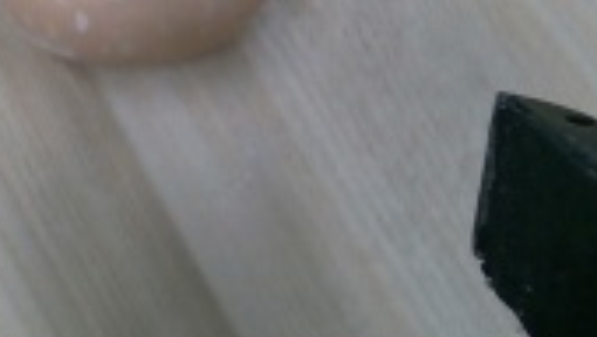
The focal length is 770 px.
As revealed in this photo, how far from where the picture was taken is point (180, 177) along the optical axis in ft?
0.468

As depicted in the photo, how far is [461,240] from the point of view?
0.503ft

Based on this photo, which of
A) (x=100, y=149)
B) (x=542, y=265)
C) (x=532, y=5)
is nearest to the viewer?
(x=542, y=265)

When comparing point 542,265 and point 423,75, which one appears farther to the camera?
point 423,75

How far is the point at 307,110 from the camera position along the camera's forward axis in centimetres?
14.9

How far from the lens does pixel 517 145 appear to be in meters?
0.095

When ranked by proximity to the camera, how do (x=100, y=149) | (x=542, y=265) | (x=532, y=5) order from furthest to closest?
(x=532, y=5) → (x=100, y=149) → (x=542, y=265)

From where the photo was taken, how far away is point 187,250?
0.466ft

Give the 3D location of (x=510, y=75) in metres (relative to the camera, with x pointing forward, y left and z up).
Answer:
(0.158, -0.041, 0.019)

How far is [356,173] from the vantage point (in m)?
0.150

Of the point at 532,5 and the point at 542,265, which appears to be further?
the point at 532,5

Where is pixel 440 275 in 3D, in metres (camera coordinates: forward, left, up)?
(0.152, -0.025, -0.019)

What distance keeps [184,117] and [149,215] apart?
20mm

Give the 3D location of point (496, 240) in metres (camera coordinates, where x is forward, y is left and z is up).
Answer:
(0.101, -0.023, -0.008)

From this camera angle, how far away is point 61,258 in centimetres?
13.7

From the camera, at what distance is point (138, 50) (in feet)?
0.412

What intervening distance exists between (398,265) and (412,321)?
1.0cm

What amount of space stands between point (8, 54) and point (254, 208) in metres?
0.055

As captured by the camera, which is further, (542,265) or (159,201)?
(159,201)

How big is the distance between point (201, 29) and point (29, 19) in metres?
0.029

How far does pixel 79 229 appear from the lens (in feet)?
0.451

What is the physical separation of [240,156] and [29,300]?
47mm
